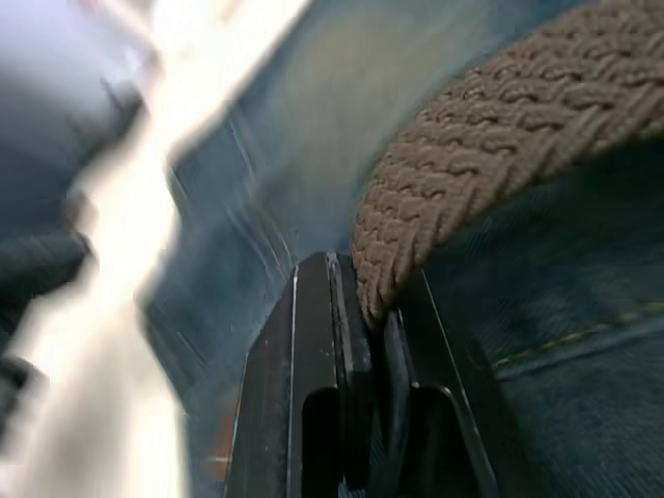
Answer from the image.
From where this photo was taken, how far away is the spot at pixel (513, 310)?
3.6 inches
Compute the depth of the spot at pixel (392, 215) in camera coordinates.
2.6 inches
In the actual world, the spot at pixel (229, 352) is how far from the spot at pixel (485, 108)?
5.3 inches
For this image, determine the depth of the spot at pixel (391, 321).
2.5 inches
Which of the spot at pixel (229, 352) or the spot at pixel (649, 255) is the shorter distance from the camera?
The spot at pixel (649, 255)
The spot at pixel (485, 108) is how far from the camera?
2.5 inches
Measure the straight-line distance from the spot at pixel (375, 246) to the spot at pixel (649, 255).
2.3 inches
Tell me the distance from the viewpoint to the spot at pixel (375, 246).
2.7 inches
